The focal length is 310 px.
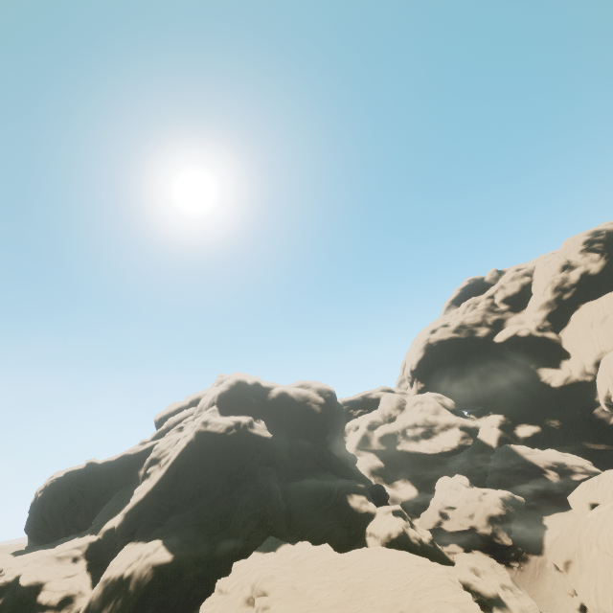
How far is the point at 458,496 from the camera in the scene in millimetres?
59094

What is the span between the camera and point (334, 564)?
112 ft

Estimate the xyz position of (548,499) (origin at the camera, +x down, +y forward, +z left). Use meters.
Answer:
(38.61, 61.31, -48.38)

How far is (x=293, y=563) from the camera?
34125 millimetres

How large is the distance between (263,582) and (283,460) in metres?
30.0

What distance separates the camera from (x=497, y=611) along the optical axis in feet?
106

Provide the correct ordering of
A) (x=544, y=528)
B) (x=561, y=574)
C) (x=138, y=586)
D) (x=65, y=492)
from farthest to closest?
(x=65, y=492) → (x=544, y=528) → (x=561, y=574) → (x=138, y=586)

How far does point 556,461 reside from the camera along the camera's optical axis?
6712 centimetres

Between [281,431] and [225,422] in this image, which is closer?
[225,422]

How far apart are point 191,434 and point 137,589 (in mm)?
23050

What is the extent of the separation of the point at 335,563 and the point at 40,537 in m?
59.4

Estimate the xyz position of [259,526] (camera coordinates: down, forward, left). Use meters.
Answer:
(31.71, 44.22, 6.84)

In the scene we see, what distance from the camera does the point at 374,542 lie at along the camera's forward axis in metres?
43.3

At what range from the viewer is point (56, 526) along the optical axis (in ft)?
185

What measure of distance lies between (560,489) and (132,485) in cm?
8365

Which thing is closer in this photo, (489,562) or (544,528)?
(489,562)

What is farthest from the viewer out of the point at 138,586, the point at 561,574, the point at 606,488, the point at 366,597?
the point at 606,488

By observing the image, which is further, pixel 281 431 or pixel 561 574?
pixel 281 431

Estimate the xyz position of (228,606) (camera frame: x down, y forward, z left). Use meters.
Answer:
(27.13, 27.69, 7.05)

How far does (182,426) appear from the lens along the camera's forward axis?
65.2 metres

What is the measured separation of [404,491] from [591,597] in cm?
4573

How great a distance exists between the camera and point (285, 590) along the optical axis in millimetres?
27297

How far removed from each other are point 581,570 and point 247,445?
47100mm
